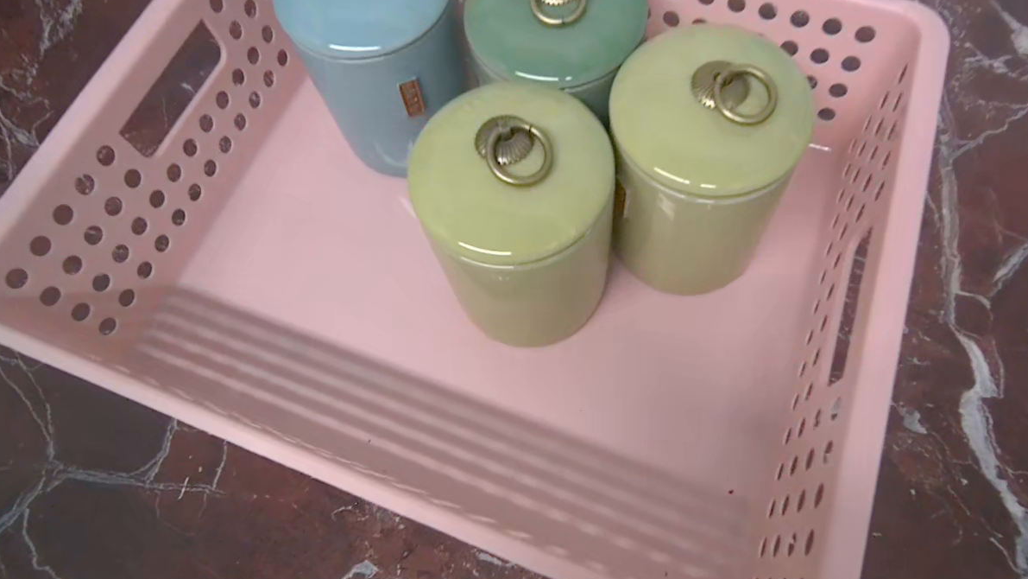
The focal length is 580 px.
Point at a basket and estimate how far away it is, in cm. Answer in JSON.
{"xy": [191, 257], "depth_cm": 31.1}
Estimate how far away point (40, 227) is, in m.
0.239
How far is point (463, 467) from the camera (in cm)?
27.2
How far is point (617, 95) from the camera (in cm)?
23.3
